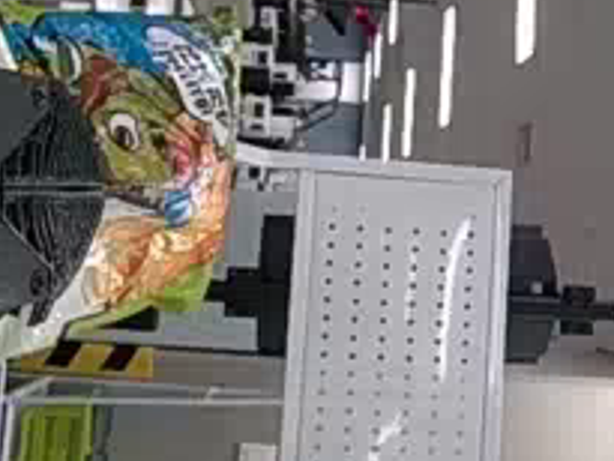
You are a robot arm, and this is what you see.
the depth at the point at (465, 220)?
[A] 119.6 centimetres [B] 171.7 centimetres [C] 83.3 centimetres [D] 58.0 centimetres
[D]
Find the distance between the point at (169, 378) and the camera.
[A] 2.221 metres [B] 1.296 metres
[A]
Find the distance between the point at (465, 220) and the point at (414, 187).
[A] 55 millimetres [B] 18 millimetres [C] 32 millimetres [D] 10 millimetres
[A]
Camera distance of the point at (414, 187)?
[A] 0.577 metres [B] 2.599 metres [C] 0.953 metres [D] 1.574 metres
[A]
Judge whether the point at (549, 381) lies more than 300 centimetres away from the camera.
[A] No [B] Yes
[A]
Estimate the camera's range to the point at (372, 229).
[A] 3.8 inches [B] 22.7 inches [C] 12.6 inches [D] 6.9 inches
[B]
